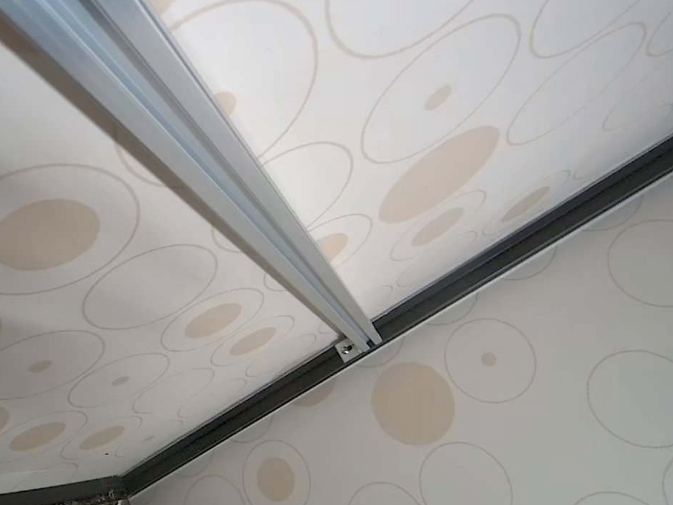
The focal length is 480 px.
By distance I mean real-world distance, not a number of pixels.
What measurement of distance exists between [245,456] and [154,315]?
1.448 ft

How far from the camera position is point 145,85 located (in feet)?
0.490

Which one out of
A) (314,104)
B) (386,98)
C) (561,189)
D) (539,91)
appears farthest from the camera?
(561,189)

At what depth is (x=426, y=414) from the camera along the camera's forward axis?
2.339ft

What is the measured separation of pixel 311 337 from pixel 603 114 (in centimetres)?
36.6

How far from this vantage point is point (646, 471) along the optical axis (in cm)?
66.3

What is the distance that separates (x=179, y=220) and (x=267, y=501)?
557mm

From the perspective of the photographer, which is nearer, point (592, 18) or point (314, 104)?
point (314, 104)

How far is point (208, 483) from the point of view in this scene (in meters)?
0.725

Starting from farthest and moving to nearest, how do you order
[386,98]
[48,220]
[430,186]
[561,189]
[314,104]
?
[561,189] > [430,186] > [386,98] > [314,104] > [48,220]

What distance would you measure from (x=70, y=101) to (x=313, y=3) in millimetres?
110

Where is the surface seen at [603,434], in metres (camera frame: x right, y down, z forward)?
(0.300, 0.204, 0.679)

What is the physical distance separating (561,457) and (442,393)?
142 mm

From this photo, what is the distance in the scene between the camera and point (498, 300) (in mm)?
744

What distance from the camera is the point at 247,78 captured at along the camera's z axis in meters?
0.225

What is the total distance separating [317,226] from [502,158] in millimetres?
189

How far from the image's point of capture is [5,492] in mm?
475

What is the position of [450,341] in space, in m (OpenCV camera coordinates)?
(0.145, 0.118, 0.737)

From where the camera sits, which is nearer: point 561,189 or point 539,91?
point 539,91

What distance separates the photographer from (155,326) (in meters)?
0.381

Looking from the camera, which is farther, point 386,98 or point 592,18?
point 592,18

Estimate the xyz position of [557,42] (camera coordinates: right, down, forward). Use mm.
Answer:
(133, -125, 368)

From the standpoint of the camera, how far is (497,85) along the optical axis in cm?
36.8
